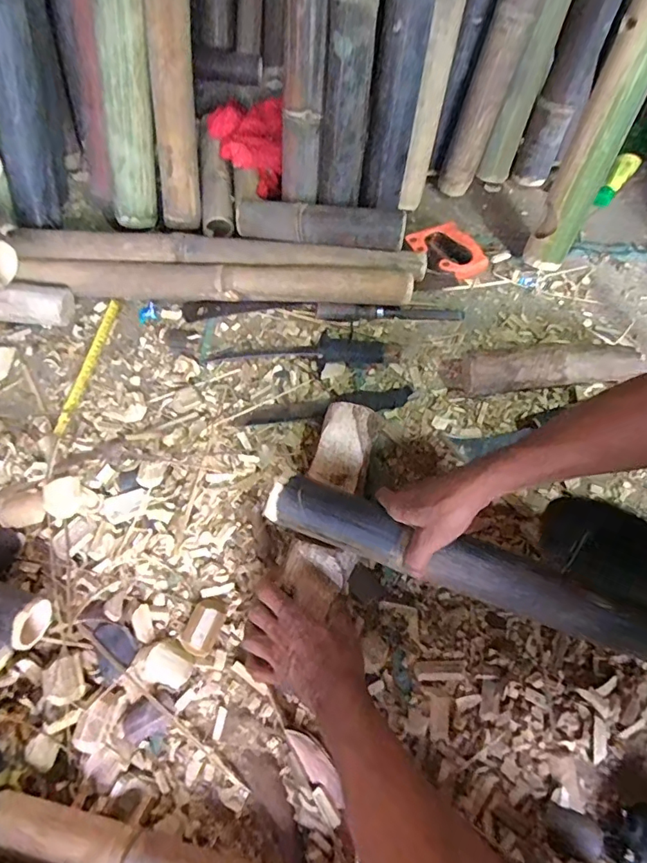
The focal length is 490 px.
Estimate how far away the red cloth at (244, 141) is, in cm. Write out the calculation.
Endpoints: (266, 98), (266, 199)
True size: about 18.2 cm
Size in pixels = 199 - 98 = 101 px
Distance = focal length * true size / size in pixels = 490 * 18.2 / 101 = 88.3 cm
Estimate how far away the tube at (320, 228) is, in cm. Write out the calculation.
Endpoints: (235, 216), (404, 232)
True size: about 27.3 cm
Size in pixels = sqrt((404 - 235)^2 + (232 - 216)^2) = 170 px
Distance = focal length * true size / size in pixels = 490 * 27.3 / 170 = 78.7 cm
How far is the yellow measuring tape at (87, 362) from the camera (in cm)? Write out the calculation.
Endpoints: (117, 300), (56, 437)
True size: about 23.1 cm
Size in pixels = sqrt((117 - 56)^2 + (437 - 300)^2) = 150 px
Distance = focal length * true size / size in pixels = 490 * 23.1 / 150 = 75.5 cm
